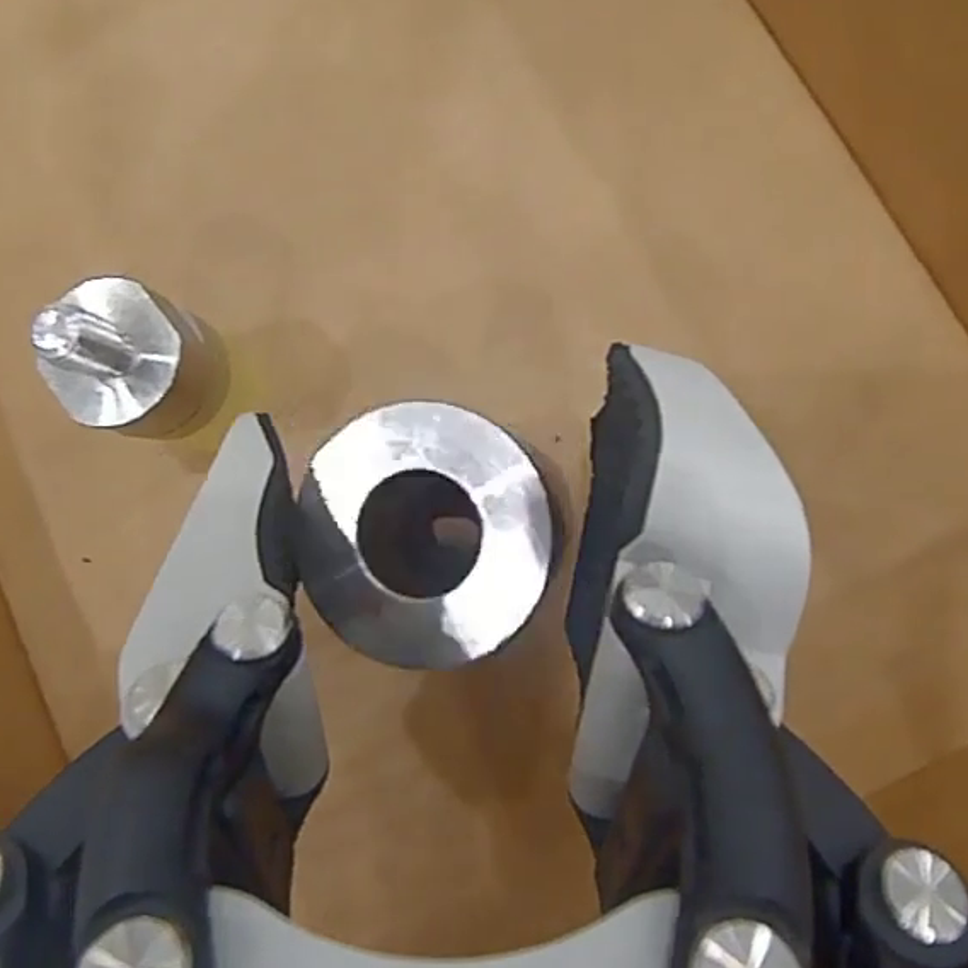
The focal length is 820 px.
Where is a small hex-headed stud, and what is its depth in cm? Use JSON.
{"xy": [108, 351], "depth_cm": 12.9}
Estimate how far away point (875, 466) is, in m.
0.15
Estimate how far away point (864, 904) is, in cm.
6.6
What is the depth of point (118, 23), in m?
0.19
